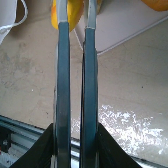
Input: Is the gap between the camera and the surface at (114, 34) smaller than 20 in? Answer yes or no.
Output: Yes
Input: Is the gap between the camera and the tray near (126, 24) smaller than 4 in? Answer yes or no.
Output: No
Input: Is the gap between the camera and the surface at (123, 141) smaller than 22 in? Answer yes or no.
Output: Yes
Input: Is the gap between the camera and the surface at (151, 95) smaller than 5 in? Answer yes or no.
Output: No
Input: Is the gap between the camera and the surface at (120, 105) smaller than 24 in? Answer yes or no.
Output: Yes
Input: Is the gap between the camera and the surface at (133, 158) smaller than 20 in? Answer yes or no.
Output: Yes
